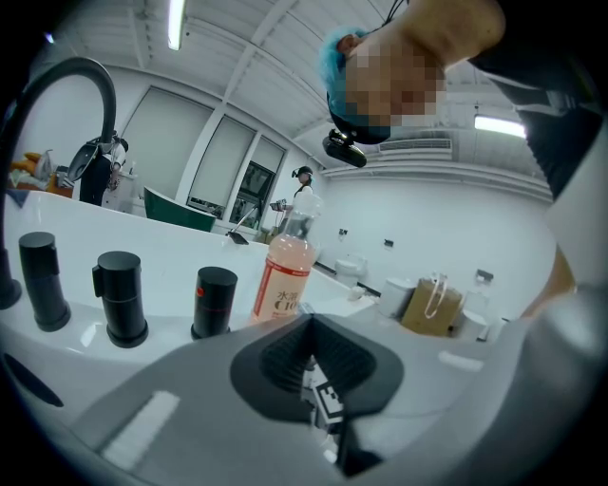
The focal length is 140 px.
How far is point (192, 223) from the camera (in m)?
1.809
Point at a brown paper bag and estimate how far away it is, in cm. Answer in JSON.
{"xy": [429, 318], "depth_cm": 119.0}
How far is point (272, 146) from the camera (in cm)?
286.5
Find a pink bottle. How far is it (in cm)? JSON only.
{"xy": [290, 258], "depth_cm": 16.7}
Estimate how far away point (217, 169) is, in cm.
238.7
